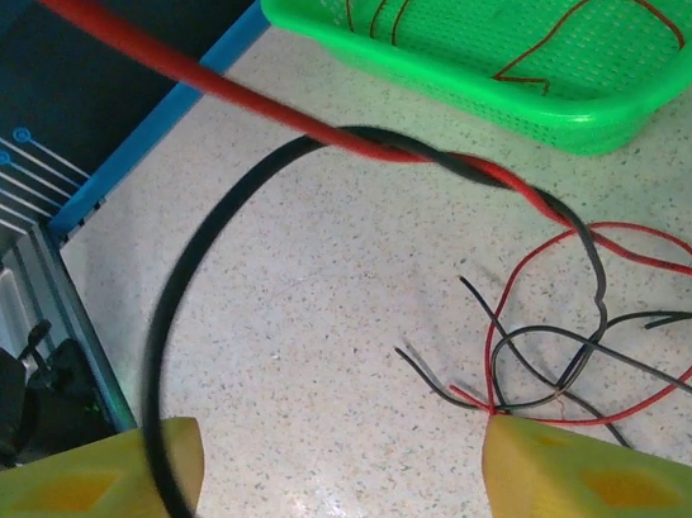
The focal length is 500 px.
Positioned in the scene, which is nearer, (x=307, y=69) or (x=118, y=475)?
(x=118, y=475)

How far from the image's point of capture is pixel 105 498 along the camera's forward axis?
0.205 ft

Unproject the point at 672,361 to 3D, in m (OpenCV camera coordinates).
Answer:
(0.190, 0.060, 0.291)

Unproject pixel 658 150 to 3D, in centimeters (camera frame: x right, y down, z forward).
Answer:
(21.4, -7.5, 34.2)

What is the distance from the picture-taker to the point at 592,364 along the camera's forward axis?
12.11 inches

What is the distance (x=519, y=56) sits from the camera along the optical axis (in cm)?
41.4

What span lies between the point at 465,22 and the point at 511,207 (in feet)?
0.65

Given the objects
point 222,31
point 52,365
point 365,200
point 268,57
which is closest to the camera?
point 365,200

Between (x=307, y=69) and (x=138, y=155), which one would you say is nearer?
(x=307, y=69)

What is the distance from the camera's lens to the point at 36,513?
61mm

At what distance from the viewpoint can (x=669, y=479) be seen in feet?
0.22

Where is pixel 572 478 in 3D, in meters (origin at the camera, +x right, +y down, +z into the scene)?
(0.031, 0.030, 0.068)

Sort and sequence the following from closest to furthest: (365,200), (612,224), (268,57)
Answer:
(612,224) → (365,200) → (268,57)

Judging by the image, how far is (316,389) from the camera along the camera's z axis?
378 mm

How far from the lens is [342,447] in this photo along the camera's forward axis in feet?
1.15

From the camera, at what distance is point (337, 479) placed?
1.129 feet

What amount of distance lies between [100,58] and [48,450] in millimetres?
434

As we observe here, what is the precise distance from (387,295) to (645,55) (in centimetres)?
26.1

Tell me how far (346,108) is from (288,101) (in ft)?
0.25

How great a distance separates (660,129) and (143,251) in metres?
0.48

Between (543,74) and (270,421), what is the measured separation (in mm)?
349

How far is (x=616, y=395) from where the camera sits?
29.5 cm
